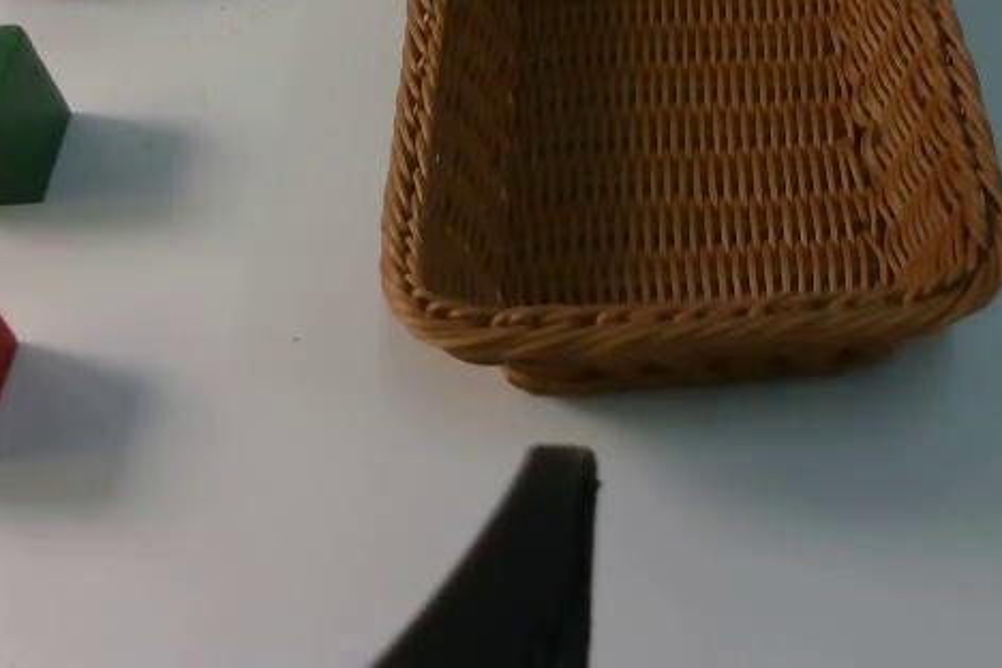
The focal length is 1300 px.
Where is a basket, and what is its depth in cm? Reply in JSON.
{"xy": [694, 155], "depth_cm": 51.5}
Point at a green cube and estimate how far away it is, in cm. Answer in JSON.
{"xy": [13, 101], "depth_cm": 49.7}
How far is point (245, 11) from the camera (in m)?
0.58
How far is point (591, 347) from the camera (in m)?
0.40
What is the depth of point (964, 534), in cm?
41.3
